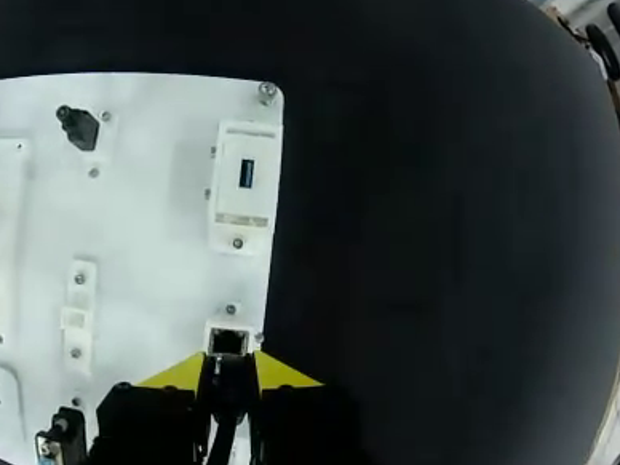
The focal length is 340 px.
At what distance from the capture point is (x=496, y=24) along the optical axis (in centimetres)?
23.3

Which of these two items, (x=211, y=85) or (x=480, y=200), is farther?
(x=480, y=200)

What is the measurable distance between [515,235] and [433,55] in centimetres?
13.8

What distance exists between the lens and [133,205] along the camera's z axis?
149 mm

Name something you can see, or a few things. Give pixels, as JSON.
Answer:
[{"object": "Ethernet cable", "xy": [218, 445]}]

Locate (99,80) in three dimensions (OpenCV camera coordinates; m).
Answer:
(-0.113, -0.087, 0.148)

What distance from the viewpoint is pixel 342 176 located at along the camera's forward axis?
182 millimetres

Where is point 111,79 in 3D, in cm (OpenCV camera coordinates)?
(-10.6, -8.7, 15.0)

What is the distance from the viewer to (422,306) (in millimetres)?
188

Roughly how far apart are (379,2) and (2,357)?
1.118ft

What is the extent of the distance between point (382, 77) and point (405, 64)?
24mm

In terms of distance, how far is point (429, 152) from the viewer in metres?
0.197

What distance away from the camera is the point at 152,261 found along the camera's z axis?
0.150 meters

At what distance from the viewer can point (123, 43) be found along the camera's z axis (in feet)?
0.520

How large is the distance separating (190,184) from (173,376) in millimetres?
94

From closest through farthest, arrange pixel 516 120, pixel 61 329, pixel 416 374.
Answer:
pixel 61 329, pixel 416 374, pixel 516 120

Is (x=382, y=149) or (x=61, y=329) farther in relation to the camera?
(x=382, y=149)

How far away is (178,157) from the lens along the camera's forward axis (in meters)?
0.157
